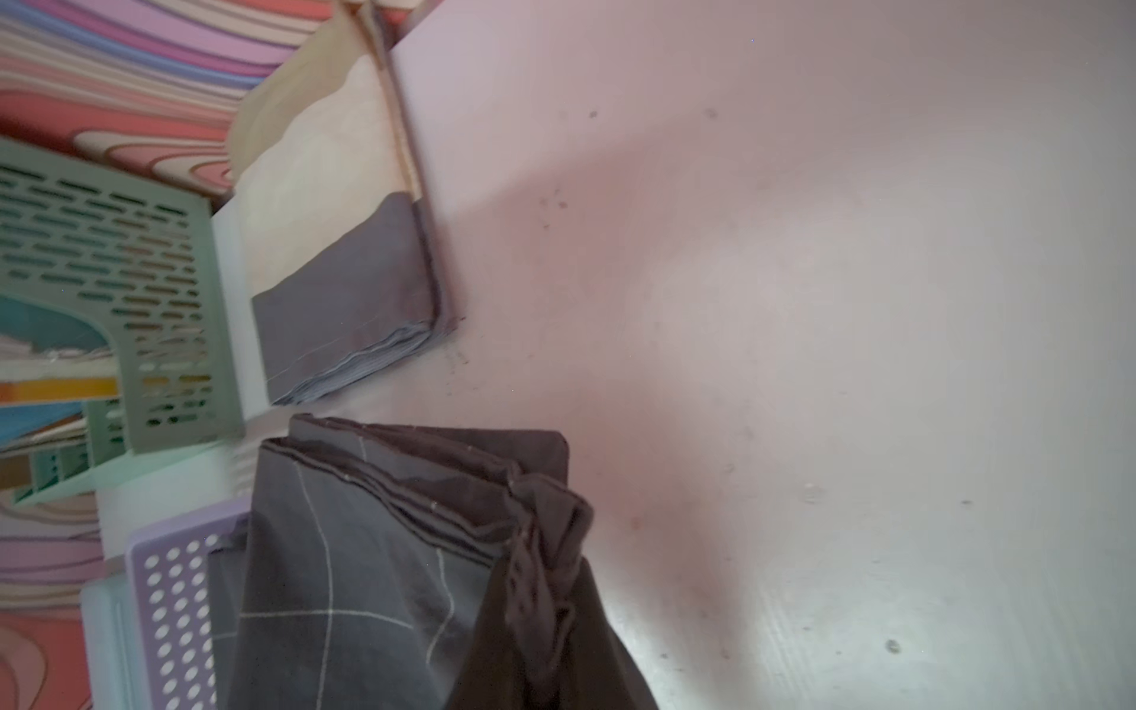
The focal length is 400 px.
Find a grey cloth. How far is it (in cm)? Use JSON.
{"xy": [361, 306], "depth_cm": 31.3}
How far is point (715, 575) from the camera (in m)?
0.221
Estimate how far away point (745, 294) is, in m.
0.216
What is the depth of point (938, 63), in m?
0.184
